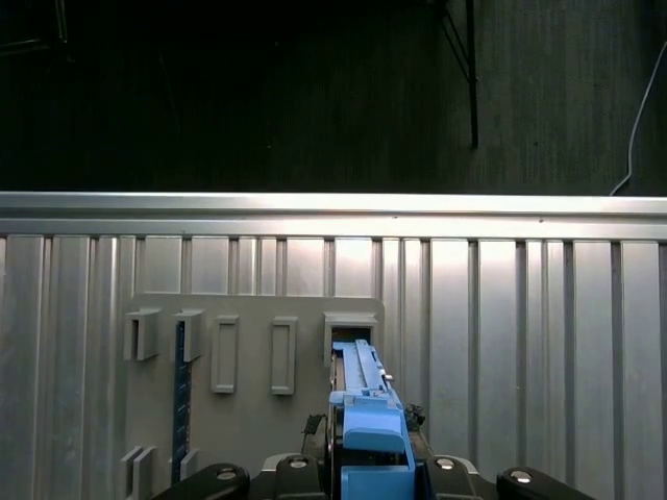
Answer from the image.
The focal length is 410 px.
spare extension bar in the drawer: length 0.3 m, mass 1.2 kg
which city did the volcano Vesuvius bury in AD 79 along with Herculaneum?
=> Pompeii
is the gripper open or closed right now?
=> Looks closed, around the blue part
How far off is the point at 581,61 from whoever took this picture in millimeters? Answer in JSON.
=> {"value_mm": 1120}
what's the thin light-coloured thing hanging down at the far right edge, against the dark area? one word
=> Cable
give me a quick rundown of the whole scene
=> A gripper at the bottom is at a blue part that reaches into a slot on a grey plate with several holders. The plate sits on a ribbed metallic surface with a metal rail along its top edge. Beyond the rail it's mostly dark, with a thin dark pole and a cable visible.
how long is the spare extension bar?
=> 0.3 m
